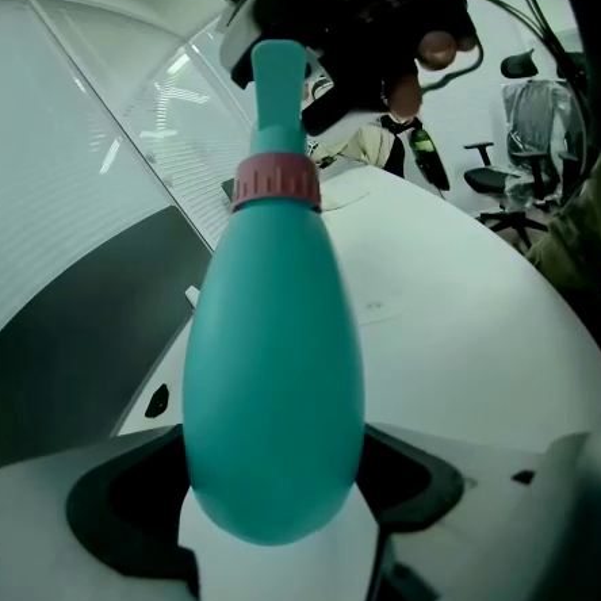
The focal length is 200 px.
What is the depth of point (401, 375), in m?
0.139
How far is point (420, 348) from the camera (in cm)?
14.4
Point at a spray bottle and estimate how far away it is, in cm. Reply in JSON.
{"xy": [274, 374], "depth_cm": 6.2}
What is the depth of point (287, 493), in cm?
6.2
